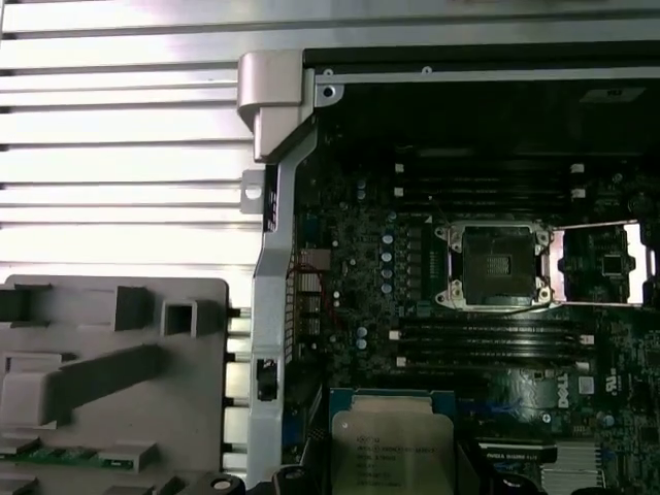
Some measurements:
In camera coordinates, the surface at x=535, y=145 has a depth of 31.0 centimetres.
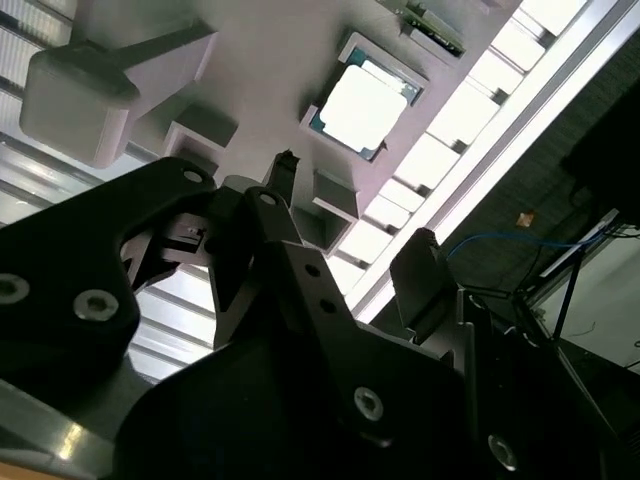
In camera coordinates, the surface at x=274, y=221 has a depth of 10.4 centimetres.
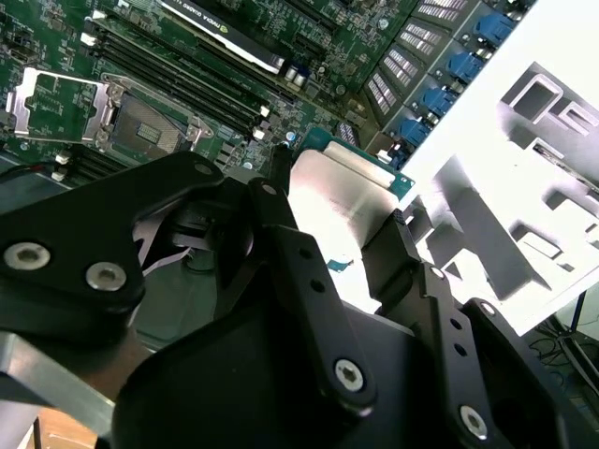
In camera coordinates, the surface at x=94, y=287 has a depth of 6.3 centimetres.
